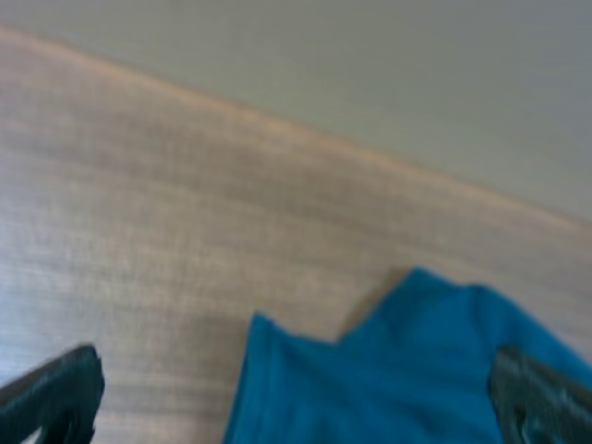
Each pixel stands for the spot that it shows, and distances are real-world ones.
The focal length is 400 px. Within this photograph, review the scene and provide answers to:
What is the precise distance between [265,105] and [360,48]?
0.292ft

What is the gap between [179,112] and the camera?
0.998 ft

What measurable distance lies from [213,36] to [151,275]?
0.172 m

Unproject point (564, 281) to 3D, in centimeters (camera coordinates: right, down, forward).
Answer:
(24.1, 5.4, 35.4)

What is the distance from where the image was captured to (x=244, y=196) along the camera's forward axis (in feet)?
0.924

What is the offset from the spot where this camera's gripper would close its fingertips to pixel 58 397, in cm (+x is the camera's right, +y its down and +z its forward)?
(-4.6, 0.1, -1.7)

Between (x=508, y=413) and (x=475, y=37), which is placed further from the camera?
(x=475, y=37)

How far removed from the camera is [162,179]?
0.266 metres

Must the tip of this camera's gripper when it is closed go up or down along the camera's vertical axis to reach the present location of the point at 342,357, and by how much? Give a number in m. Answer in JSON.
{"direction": "down", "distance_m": 0.045}

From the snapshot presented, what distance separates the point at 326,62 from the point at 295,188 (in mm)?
95

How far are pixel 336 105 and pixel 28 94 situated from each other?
8.60 inches

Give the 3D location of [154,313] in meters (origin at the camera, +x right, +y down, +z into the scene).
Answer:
(-0.077, 0.050, 0.217)

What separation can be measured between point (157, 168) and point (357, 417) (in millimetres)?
198

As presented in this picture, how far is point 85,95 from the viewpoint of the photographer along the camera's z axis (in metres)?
0.282

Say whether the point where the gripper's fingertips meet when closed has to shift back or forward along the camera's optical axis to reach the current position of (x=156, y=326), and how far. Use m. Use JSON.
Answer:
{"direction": "forward", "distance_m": 0.118}

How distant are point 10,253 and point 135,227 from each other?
63 mm

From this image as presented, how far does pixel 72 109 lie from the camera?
0.272 m

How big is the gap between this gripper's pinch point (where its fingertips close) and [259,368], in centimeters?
12.8

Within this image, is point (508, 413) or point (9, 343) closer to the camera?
point (508, 413)

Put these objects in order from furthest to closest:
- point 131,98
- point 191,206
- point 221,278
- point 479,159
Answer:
point 479,159, point 131,98, point 191,206, point 221,278

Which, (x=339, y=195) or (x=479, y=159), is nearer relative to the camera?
(x=339, y=195)

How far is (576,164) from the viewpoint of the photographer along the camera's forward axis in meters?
0.355

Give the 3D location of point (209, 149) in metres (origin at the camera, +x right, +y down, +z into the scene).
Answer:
(-0.064, -0.053, 0.294)

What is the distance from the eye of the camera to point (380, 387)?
23.0cm

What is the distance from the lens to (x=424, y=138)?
1.131 feet

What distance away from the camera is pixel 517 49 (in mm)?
272

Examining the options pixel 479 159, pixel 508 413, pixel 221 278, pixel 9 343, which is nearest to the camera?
pixel 508 413
